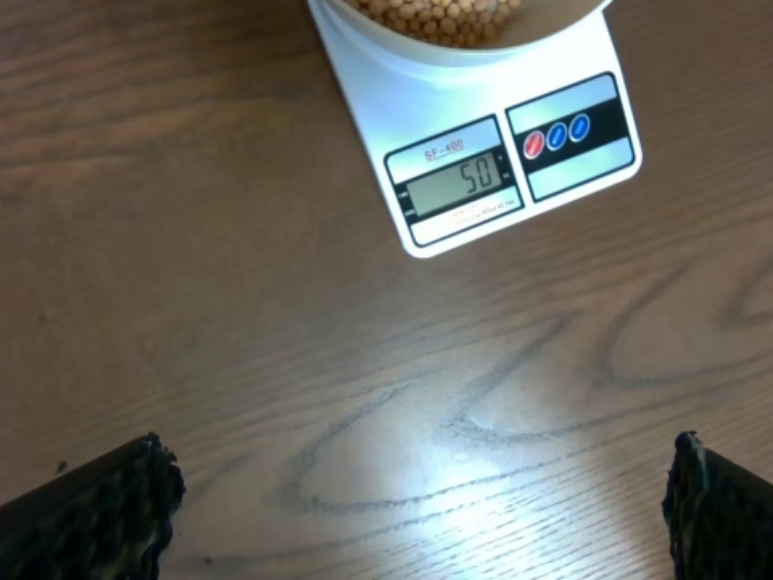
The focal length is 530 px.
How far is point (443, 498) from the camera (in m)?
0.325
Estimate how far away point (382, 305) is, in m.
0.311
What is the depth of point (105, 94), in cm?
28.3
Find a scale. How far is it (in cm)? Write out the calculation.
Position in the image: (500, 136)
Opposite edges: (360, 132), (609, 36)
Apparent size = √((609 − 360)² + (132 − 36)²) = 267 px
Physical size ≈ 15.0 cm
Distance from the camera = focal length × physical size / apparent size = 530 × 15.0 / 267 = 29.8 cm
